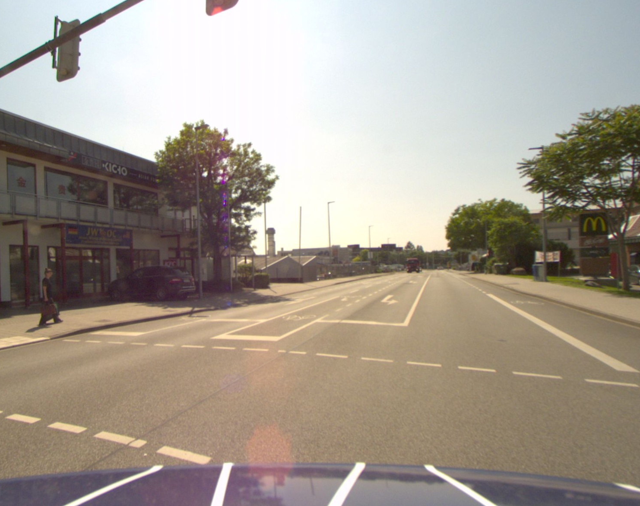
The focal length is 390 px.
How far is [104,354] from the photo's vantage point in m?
7.35

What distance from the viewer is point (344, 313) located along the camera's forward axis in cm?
1314

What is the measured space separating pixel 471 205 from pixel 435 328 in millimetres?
62547

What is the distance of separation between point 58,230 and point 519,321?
19313 mm

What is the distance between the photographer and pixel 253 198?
26.9m

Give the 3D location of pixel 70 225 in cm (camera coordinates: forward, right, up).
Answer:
(1652, -1188, 134)

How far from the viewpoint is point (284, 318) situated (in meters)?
12.3

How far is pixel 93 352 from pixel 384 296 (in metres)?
14.5

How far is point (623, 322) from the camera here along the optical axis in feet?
39.4

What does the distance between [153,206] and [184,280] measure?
7.02 metres

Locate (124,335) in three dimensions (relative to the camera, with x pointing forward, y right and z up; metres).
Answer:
(9.73, -5.36, -2.25)

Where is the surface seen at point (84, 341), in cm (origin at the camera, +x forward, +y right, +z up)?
(893, -607, -226)

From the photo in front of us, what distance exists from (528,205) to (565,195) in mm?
51920

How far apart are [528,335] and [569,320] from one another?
135 inches

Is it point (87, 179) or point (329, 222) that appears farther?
point (329, 222)

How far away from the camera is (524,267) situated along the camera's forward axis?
47.3 metres

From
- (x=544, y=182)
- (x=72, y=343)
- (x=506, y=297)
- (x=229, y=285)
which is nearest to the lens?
(x=72, y=343)

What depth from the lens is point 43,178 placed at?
662 inches

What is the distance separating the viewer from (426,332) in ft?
32.8

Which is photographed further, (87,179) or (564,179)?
(564,179)

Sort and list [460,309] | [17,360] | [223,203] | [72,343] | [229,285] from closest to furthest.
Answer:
[17,360], [72,343], [460,309], [229,285], [223,203]

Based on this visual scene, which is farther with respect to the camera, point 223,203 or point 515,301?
point 223,203

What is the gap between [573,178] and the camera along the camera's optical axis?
22.5 meters
